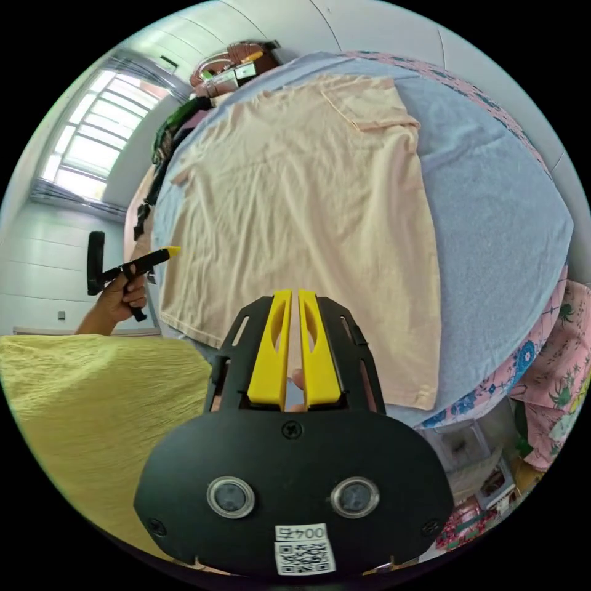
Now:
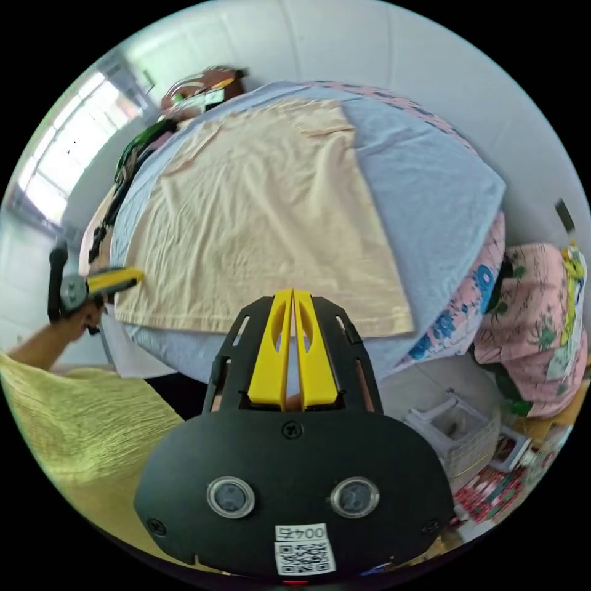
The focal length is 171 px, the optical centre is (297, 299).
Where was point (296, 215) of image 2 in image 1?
[343, 256]
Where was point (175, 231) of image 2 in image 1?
[213, 247]
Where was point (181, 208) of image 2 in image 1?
[216, 219]
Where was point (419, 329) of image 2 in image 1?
[439, 406]
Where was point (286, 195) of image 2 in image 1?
[333, 224]
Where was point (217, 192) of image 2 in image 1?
[253, 206]
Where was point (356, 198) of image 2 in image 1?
[417, 241]
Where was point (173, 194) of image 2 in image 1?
[208, 197]
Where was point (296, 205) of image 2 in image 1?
[344, 241]
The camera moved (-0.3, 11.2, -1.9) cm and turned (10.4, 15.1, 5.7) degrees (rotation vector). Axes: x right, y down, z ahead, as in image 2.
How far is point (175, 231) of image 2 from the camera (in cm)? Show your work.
In image 1: (213, 247)
Lens distortion: too large to triangulate
Depth ≈ 29.2 cm
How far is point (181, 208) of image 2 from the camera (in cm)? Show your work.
In image 1: (216, 219)
Lens distortion: too large to triangulate
Depth ≈ 30.5 cm
